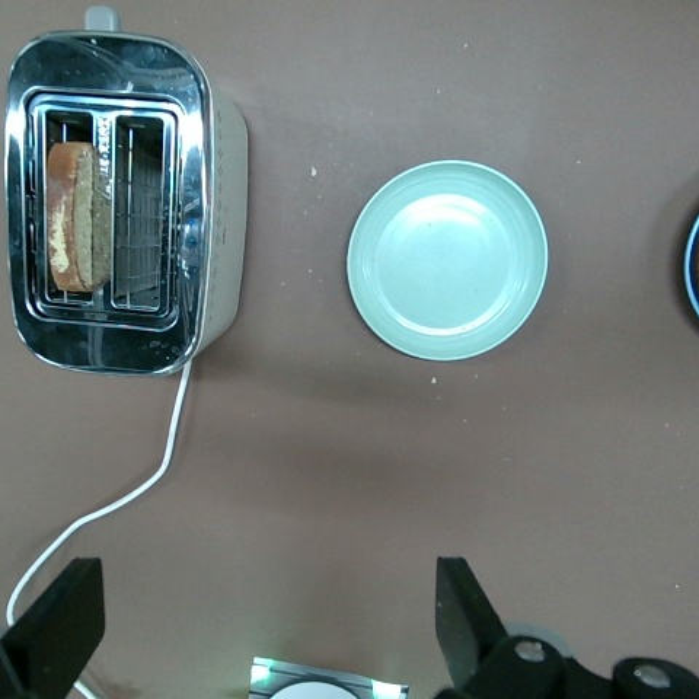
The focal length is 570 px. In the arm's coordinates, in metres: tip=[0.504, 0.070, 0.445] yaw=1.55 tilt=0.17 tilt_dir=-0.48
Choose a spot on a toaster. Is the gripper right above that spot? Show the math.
Toaster: at (123, 204)
Going straight down, the gripper lands at: (329, 313)
Error right in the image ≈ -0.152 m
Error up in the image ≈ 0.113 m
Image right, in the arm's axes = (cos(yaw), sin(yaw)) = (cos(1.55), sin(1.55)) = (0.021, 1.000)
Image up, in the arm's axes = (-sin(yaw), cos(yaw)) = (-1.000, 0.021)
Move = error right × image right + error up × image up = -0.152 × (0.021, 1.000) + 0.113 × (-1.000, 0.021) = (-0.116, -0.150) m
Target = tip + move = (0.504, 0.070) + (-0.116, -0.150) = (0.388, -0.080) m
Distance to move = √((-0.116)² + (-0.150)²) = 0.190 m
Lined up (within 0.02 m)? 0.190 ≥ 0.02, so no
